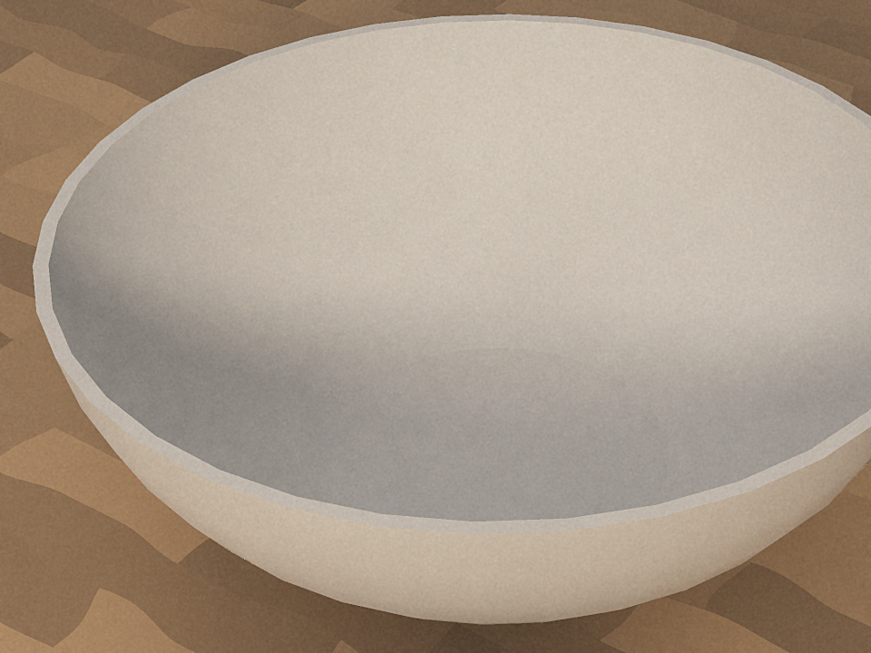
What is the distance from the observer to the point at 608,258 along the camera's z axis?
0.477 meters

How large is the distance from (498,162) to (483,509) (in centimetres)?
9.6

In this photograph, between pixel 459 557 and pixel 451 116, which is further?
pixel 451 116

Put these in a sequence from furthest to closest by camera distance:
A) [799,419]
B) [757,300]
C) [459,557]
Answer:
[757,300], [799,419], [459,557]

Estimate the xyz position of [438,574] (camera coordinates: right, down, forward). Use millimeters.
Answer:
(1, 41, 346)

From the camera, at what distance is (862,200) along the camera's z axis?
1.435ft

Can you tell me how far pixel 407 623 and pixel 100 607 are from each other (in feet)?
0.199

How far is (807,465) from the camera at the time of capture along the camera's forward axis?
0.348 m

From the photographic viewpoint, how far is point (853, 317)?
1.413 feet

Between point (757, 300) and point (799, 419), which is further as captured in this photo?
point (757, 300)

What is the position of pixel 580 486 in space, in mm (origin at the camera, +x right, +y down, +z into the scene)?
(30, 33, 430)

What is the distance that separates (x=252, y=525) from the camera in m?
0.353

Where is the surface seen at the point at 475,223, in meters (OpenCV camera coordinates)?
(0.009, -0.024, 0.484)

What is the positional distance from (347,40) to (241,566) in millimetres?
126

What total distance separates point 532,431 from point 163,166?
98 millimetres

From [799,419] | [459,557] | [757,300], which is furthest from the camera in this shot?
[757,300]

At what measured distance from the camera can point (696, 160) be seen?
0.471 meters

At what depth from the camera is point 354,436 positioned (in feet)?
1.461

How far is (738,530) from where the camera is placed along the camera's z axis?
35.1 cm

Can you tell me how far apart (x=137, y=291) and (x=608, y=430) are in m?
0.104

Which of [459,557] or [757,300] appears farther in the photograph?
[757,300]

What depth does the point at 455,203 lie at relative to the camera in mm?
484

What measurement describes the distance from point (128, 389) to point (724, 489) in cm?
13.2
